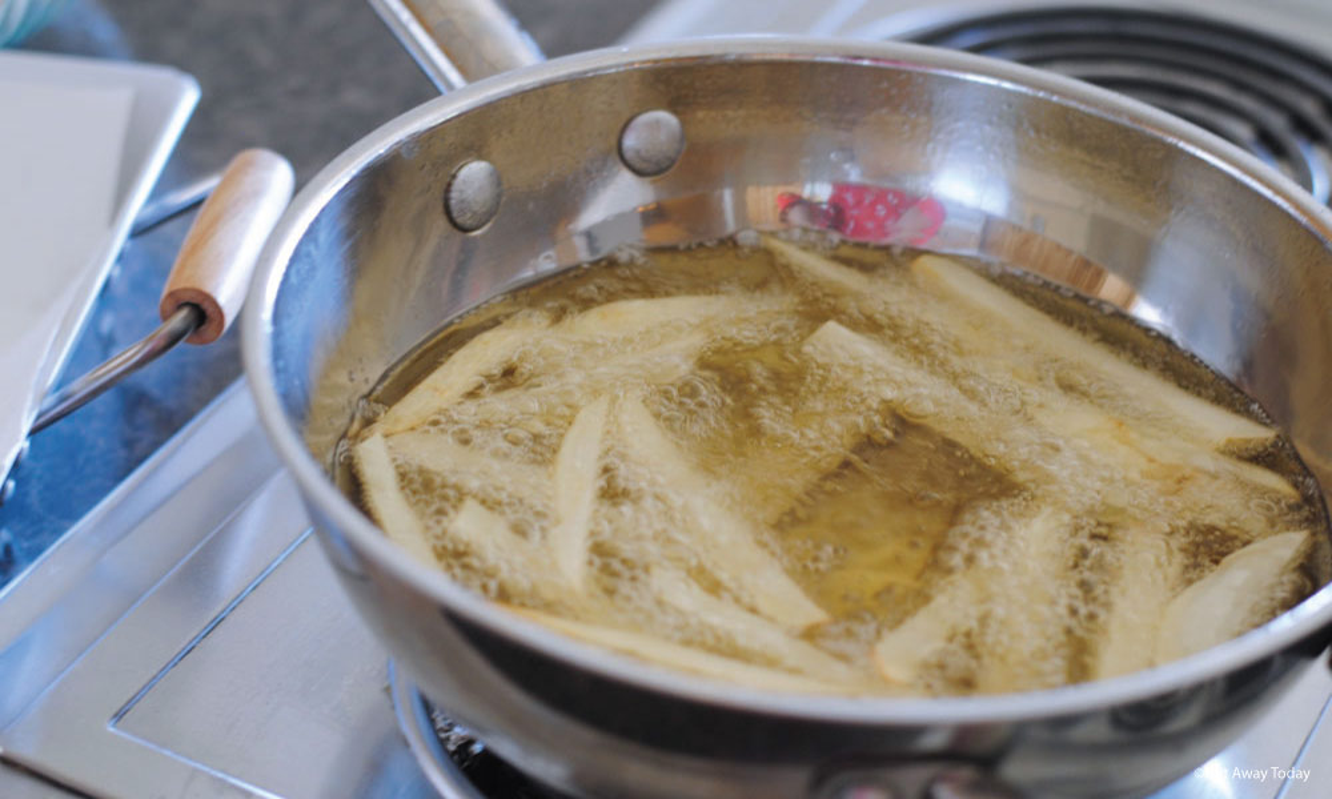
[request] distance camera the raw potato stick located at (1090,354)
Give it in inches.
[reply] From the lens, the raw potato stick located at (1090,354) is about 15.5 inches away.
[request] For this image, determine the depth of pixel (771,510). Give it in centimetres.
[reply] The distance between the lens and pixel (771,510) is 35.1 centimetres.
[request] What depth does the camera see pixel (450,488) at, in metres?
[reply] Measured from the camera, pixel (450,488) is 0.351 metres away.
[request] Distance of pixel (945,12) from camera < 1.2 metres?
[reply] yes
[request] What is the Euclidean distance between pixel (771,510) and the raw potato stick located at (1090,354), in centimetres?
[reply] Taking depth into account, pixel (771,510) and the raw potato stick located at (1090,354) are 8.9 centimetres apart.
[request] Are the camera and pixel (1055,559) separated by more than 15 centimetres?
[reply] yes
